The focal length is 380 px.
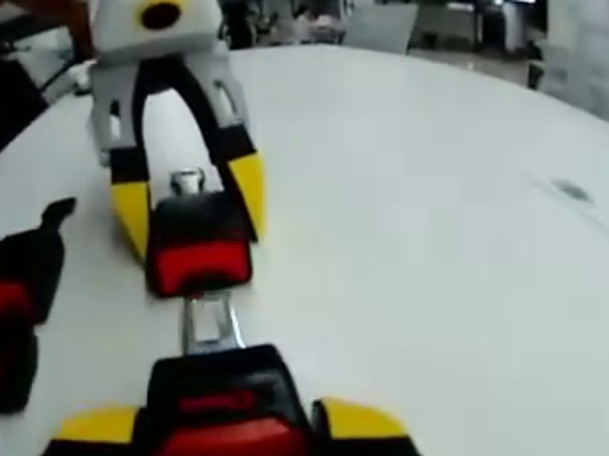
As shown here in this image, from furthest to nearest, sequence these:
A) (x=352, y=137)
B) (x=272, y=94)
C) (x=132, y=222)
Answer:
(x=272, y=94), (x=352, y=137), (x=132, y=222)

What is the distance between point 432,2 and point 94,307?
20.980 ft

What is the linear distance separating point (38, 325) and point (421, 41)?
6.26 metres

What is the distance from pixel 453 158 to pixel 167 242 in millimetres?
288

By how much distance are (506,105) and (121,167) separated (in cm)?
67.2

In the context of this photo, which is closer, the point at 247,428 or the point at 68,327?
the point at 247,428

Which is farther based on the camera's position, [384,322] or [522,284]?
[522,284]

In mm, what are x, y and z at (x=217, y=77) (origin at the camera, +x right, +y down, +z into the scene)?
(-48, -89, 204)

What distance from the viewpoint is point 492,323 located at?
163 millimetres

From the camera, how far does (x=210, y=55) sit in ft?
0.66

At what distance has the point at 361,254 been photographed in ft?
0.69

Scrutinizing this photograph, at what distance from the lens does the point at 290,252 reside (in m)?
0.21

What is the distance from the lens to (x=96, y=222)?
0.24 m

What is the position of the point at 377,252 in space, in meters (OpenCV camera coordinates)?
(0.042, 0.014, 0.212)

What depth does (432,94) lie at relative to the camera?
621mm

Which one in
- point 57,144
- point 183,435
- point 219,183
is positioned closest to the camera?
point 183,435

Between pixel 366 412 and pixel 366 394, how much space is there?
0.111 feet

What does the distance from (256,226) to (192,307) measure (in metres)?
0.07

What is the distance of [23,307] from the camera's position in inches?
5.43

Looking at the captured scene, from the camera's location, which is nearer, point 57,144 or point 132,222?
point 132,222

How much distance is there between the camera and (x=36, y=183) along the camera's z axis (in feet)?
1.03

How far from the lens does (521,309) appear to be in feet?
0.56

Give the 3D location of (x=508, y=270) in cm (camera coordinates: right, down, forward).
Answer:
(12.3, 2.3, 19.8)
